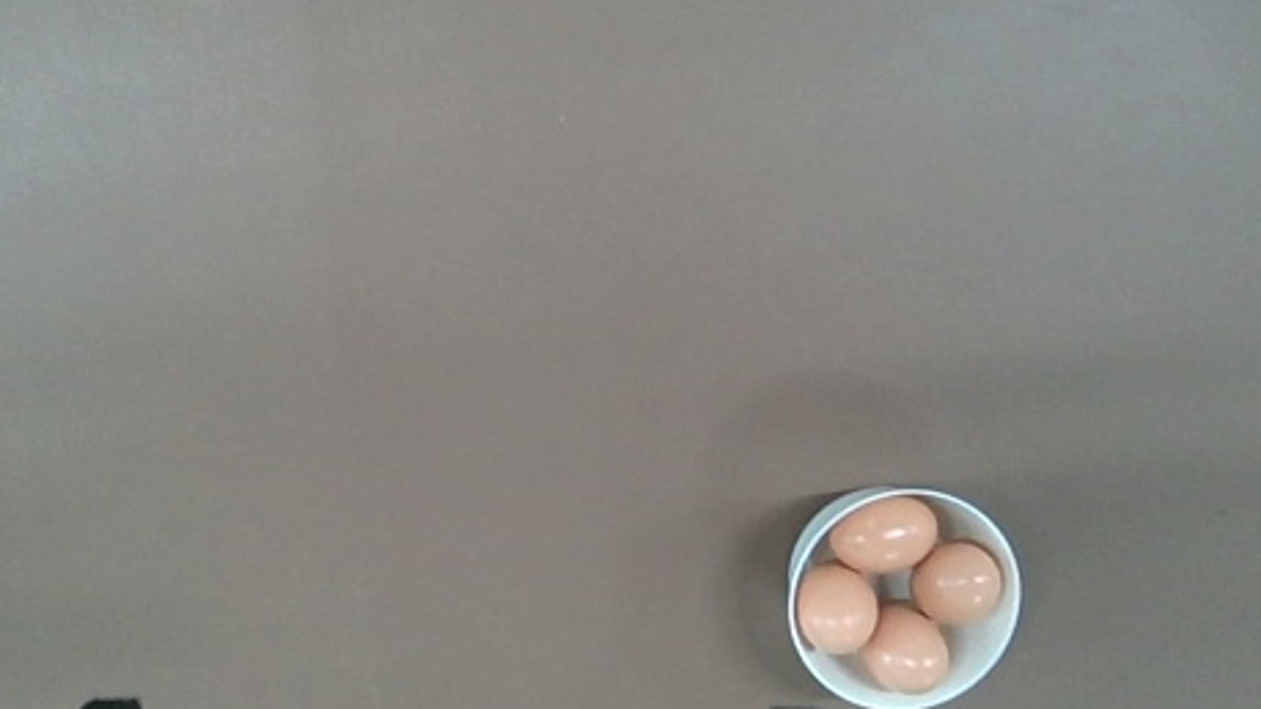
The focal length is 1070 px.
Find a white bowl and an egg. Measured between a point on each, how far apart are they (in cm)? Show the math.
White bowl: pixel (976, 647), depth ≈ 54.3 cm
Egg: pixel (836, 600), depth ≈ 53.0 cm
Gap across the image ≈ 8.1 cm
Depth gap = 54.3 - 53.0 = 1.3 cm
Straight-line distance = √(gap across the image² + depth gap²) = √(8.1² + 1.3²) = 8.2 cm
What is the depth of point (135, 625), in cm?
57.5
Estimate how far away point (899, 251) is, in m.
0.55
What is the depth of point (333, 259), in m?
0.55
